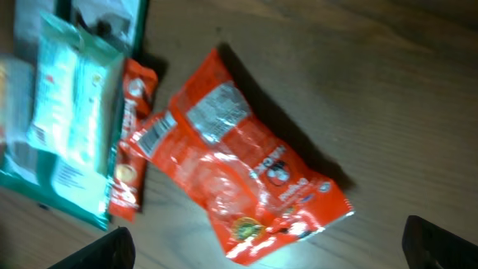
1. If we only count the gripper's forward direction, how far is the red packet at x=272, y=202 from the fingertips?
Approximately 0.093 m.
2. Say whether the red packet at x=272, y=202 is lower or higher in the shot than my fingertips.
Higher.
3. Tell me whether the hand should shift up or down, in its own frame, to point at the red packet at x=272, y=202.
Down.
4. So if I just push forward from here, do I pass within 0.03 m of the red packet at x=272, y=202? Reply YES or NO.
NO.
